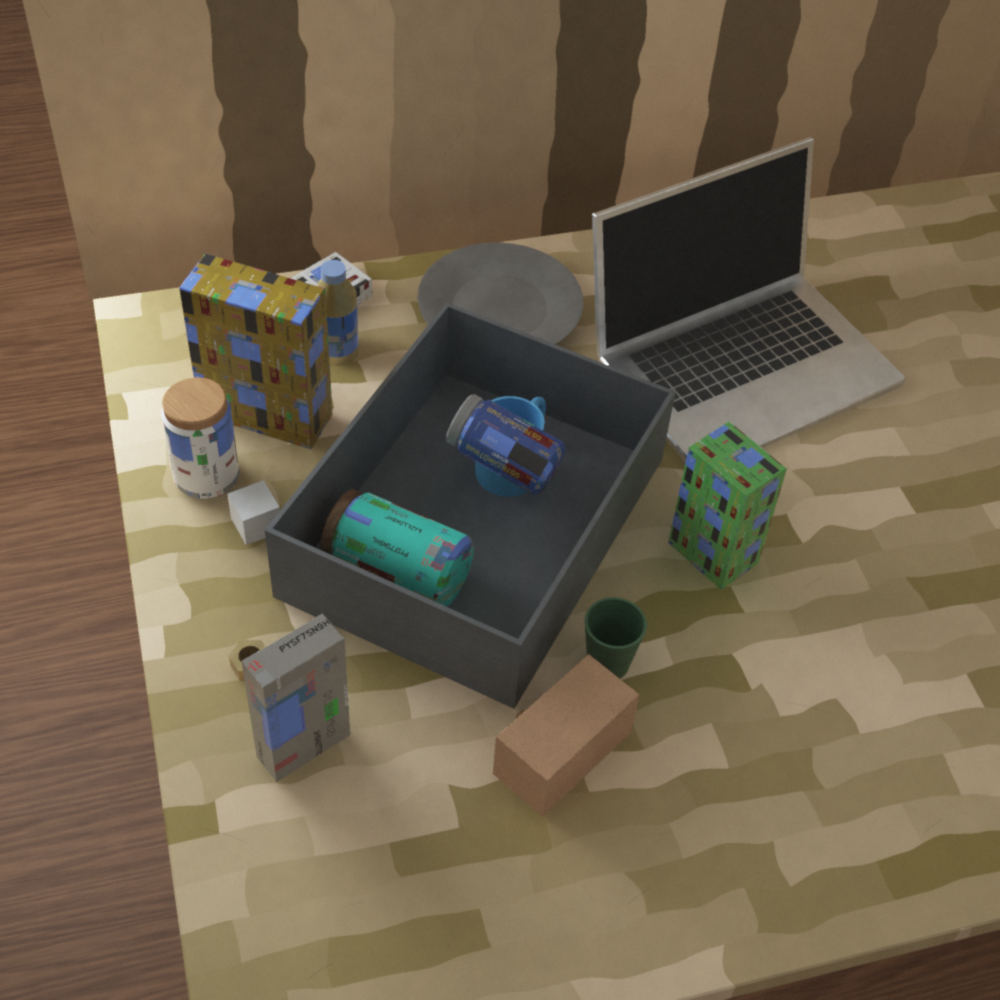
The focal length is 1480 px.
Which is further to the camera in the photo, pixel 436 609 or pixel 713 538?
pixel 713 538

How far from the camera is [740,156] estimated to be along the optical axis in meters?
2.175

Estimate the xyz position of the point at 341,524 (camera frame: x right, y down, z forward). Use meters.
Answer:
(-0.172, 0.027, 1.605)

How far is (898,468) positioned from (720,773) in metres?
0.498

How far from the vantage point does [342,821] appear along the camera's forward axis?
1.473 metres

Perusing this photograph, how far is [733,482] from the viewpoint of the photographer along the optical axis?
155.7 cm

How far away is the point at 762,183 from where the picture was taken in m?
1.872

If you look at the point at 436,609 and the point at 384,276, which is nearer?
the point at 436,609

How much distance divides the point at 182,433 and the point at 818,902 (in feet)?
2.727

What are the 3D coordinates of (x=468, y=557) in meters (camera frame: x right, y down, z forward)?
(-0.035, 0.063, 1.627)

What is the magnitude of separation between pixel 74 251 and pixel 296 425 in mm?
1380

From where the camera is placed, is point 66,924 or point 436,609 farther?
point 66,924

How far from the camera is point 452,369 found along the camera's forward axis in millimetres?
1855

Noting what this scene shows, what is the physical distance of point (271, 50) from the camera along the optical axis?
1.837 m

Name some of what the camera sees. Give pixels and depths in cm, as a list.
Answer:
- jar (200, 437): 163.9 cm

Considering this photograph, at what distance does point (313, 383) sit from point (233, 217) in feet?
1.372

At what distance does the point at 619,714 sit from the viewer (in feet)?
4.862

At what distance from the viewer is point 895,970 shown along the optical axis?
2069 mm
